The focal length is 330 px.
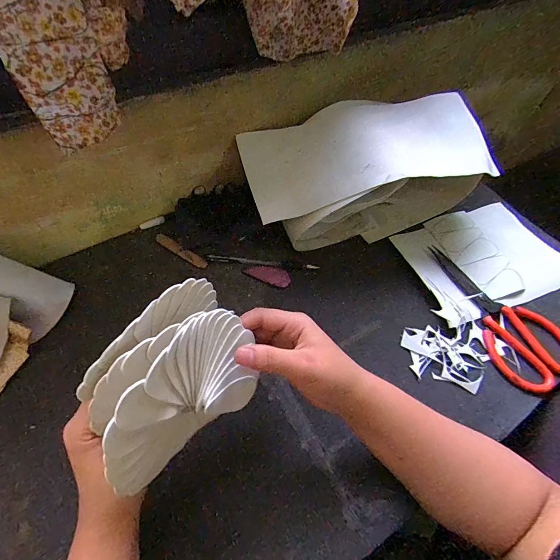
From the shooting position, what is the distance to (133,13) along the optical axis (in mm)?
281

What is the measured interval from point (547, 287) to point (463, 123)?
1.021ft

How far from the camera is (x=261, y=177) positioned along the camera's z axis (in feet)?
1.452

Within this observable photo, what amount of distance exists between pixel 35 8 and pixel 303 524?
1.618 feet

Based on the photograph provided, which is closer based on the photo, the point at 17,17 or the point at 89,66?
the point at 17,17

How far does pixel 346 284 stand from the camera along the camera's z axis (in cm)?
46.3

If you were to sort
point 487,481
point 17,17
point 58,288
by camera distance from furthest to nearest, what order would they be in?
point 58,288 → point 487,481 → point 17,17

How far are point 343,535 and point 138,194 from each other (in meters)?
0.450

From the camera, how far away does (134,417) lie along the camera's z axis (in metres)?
0.204

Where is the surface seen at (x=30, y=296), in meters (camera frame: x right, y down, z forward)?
(-0.292, 0.019, 0.372)

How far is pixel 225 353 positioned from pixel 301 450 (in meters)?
0.170

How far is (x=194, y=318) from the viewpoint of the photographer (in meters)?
0.233

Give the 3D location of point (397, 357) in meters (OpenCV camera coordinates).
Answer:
(0.140, 0.092, 0.424)

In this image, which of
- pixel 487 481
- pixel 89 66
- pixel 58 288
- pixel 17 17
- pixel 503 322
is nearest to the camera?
pixel 17 17

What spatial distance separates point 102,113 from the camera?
0.281 meters

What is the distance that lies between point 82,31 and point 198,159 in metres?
0.218

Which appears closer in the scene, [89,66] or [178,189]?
[89,66]

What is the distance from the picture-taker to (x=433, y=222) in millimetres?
518

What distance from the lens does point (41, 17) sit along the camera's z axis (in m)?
0.221

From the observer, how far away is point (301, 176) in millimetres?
448

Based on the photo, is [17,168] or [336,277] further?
[336,277]

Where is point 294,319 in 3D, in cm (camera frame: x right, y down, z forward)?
(1.1, 3.4, 30.0)

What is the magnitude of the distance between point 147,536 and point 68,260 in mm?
325
